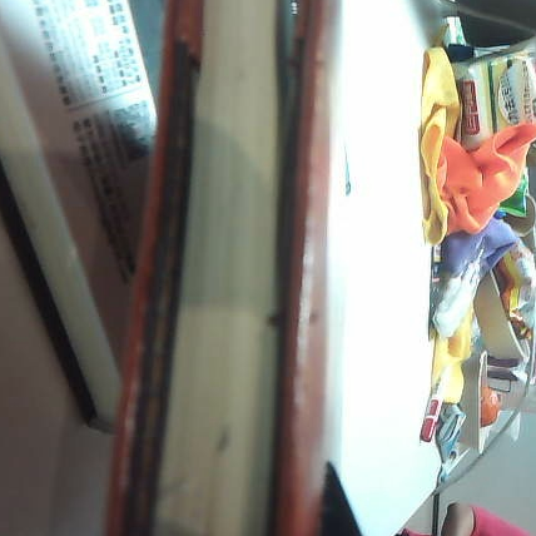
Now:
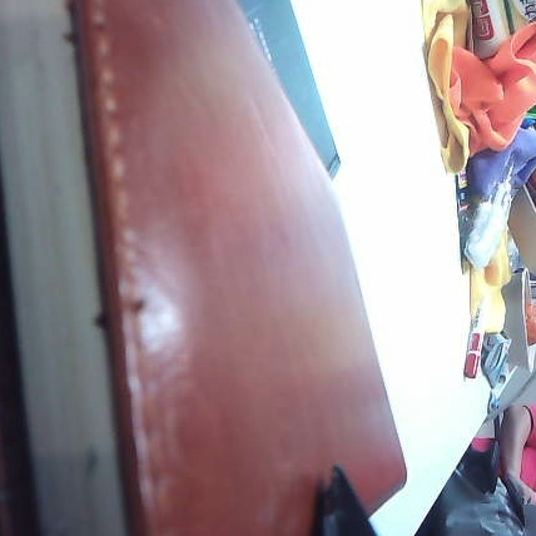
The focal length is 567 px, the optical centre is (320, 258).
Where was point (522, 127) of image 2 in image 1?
[495, 217]
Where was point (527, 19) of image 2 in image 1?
[509, 123]
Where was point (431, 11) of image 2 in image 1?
[429, 102]
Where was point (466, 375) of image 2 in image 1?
[422, 438]
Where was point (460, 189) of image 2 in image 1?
[434, 262]
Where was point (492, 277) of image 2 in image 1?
[455, 349]
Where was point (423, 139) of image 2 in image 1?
[410, 207]
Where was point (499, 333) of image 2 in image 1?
[455, 405]
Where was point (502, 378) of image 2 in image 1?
[453, 455]
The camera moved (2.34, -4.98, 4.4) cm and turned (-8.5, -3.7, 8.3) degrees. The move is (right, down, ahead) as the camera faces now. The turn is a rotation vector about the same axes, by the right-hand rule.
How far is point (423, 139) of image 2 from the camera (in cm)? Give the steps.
Match in image 1: (410, 207)
Lens distortion: small
Corrected for the turn = (410, 207) rotated by (8.5, 3.7, -8.3) degrees = (436, 104)
Disparity in y = 104 - 139 = -35 px
Pixels from centre = 104 - 258 = -154 px
Depth = (focal length · move down - pixels from centre · move ahead) / disparity = (567 · (-4.98) - (-154) · 4.4) / (-35) = (-2823.66 - (-677.6)) / (-35) = -2146.06 / (-35) = 61.3 cm
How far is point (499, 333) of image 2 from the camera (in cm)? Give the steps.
Match in image 1: (455, 405)
Lens distortion: small
Corrected for the turn = (455, 405) rotated by (8.5, 3.7, -8.3) degrees = (504, 297)
Disparity in y = 297 - 333 = -36 px
Pixels from centre = 297 - 258 = 39 px
Depth = (focal length · move down - pixels from centre · move ahead) / disparity = (567 · (-4.98) - 39 · 4.4) / (-36) = (-2823.66 - 171.6) / (-36) = -2995.26 / (-36) = 83.2 cm
